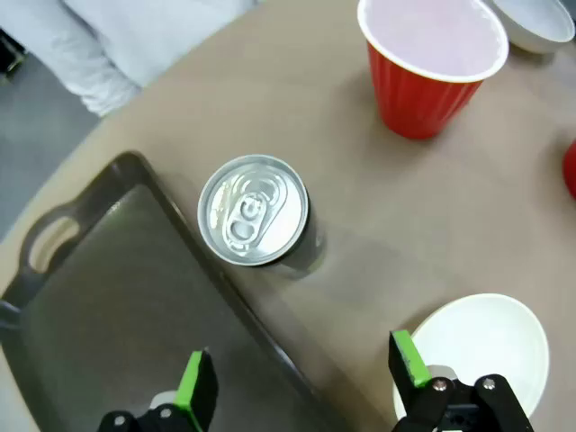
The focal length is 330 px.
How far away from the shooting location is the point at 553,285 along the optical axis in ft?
0.736

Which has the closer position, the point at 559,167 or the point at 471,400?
the point at 471,400

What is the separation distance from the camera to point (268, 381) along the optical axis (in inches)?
8.87

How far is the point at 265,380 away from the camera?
226 millimetres

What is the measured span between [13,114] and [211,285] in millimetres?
2006

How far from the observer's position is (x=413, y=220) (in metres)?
0.244

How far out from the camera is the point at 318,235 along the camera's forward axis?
24.6 centimetres

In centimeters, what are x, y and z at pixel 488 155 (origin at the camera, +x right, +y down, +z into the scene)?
(18.6, -6.1, 24.9)

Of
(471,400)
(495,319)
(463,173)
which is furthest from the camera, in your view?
(463,173)

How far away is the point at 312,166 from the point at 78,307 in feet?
0.777

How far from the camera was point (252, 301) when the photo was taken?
24.0cm

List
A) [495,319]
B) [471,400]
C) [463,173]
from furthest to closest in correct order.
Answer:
[463,173] > [495,319] > [471,400]

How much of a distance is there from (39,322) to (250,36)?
0.348 meters

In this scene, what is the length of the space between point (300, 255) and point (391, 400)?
137 mm

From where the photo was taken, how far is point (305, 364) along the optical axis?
0.750ft

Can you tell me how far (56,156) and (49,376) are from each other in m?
1.440

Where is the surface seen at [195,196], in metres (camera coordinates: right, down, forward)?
(-0.068, -0.021, 0.256)

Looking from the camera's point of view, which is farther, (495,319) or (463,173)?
(463,173)

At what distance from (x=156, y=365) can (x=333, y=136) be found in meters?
0.235

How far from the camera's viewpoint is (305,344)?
0.762 ft

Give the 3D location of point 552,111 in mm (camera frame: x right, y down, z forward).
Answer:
(296, -122, 252)

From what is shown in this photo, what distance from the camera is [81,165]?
270 mm
